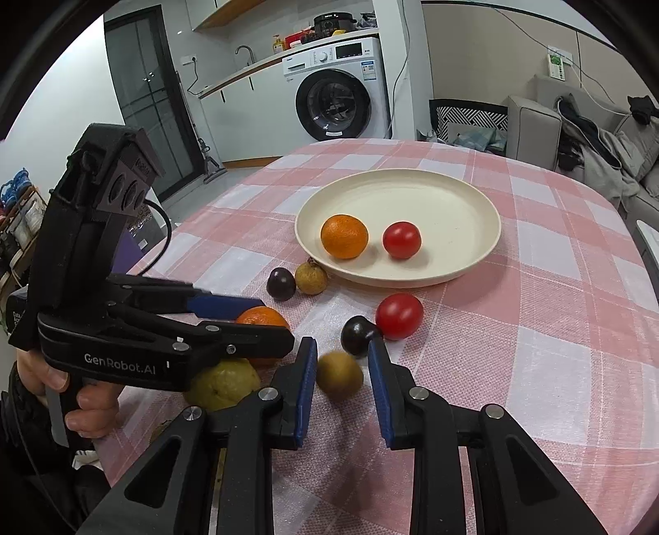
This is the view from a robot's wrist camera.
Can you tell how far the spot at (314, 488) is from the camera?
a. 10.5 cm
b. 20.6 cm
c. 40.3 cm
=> a
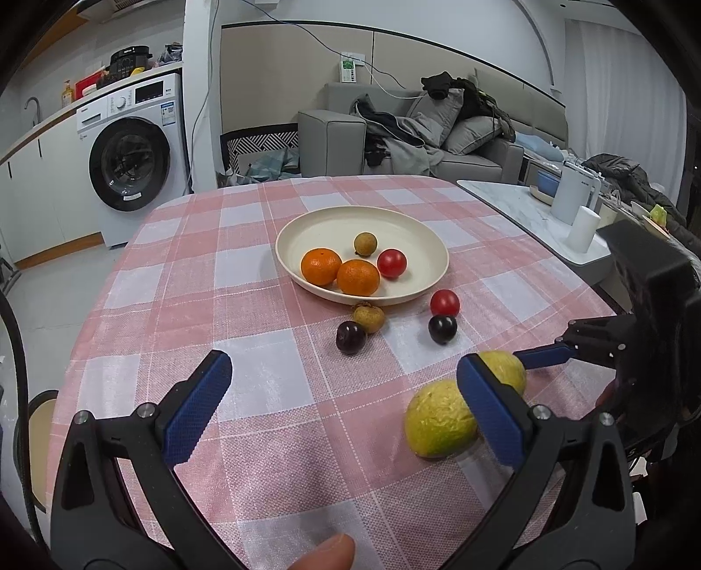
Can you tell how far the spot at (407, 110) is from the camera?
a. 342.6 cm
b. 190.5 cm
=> b
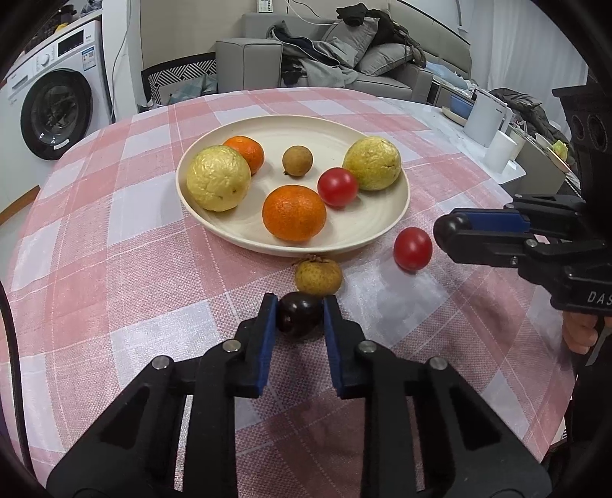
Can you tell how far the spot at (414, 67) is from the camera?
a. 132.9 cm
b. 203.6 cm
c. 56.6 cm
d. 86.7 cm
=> a
